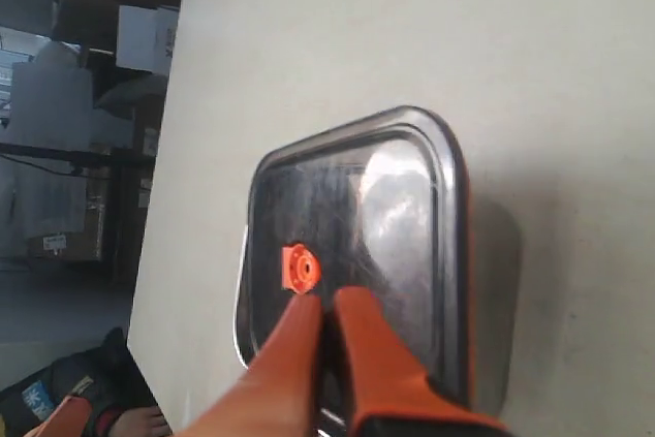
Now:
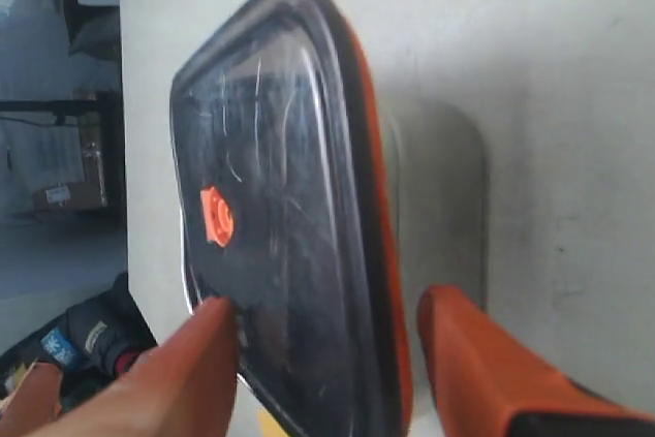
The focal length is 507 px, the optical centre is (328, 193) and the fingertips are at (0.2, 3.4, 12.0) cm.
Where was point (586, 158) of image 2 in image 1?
[597, 251]
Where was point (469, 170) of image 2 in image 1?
[508, 251]
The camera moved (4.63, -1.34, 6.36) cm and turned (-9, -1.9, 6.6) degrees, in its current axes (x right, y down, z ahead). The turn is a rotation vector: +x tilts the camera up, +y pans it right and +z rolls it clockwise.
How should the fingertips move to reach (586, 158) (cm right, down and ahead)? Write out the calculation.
Same point in image 1: (597, 251)
Lens distortion: small
With the camera's turn undone = (597, 251) rotated by (9, 1.9, -6.6) degrees = (619, 139)
Disparity in x = 619 - 586 = 33 px
Pixels from centre = 619 - 328 = 291 px
Depth = (focal length * move right - pixels from centre * move ahead) / disparity = (507 * 4.63 - 291 * 6.36) / 33 = (2347.41 - 1850.76) / 33 = 496.65 / 33 = 15.0 cm
Right of the camera = (x - centre x) * depth / focal length = (586 - 328) * 15.0 / 507 = 7.6 cm
Down from the camera = (y - centre y) * depth / focal length = (158 - 193) * 15.0 / 507 = -1.0 cm
From the fingertips = (right, down, depth) - fingertips = (7.6, -1.0, 15.0) - (0.2, 3.4, 12.0) = (7.4, -4.4, 3.0) cm
Would closing now pinch that exact spot? no
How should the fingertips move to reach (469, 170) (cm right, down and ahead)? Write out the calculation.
Same point in image 1: (508, 251)
Lens distortion: small
With the camera's turn undone = (508, 251) rotated by (9, 1.9, -6.6) degrees = (528, 149)
Disparity in x = 528 - 469 = 59 px
Pixels from centre = 528 - 328 = 200 px
Depth = (focal length * move right - pixels from centre * move ahead) / disparity = (507 * 4.63 - 200 * 6.36) / 59 = (2347.41 - 1272) / 59 = 1075.41 / 59 = 18.2 cm
Right of the camera = (x - centre x) * depth / focal length = (469 - 328) * 18.2 / 507 = 5.1 cm
Down from the camera = (y - centre y) * depth / focal length = (170 - 193) * 18.2 / 507 = -0.8 cm
From the fingertips = (right, down, depth) - fingertips = (5.1, -0.8, 18.2) - (0.2, 3.4, 12.0) = (4.9, -4.2, 6.2) cm
Would closing now pinch that exact spot? no
